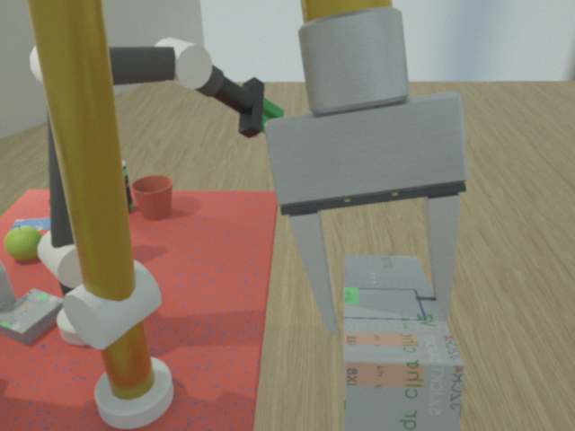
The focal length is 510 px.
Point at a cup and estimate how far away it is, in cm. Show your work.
Position in the image: (154, 201)
Edge pixels: (136, 197), (171, 197)
Apparent span = 171 − 136 = 35 px
Actual span ≈ 7.5 cm
Distance = focal length × actual span / apparent span = 510 × 7.5 / 35 = 109.3 cm
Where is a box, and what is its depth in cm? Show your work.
Position in the image: (396, 349)
Edge pixels: (343, 343), (455, 343)
Apparent span = 455 − 343 = 112 px
Actual span ≈ 6.9 cm
Distance = focal length × actual span / apparent span = 510 × 6.9 / 112 = 31.4 cm
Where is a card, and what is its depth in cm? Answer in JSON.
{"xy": [34, 223], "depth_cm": 115.0}
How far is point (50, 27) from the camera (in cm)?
41.9
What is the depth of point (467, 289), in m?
2.36
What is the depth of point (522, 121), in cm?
422.3
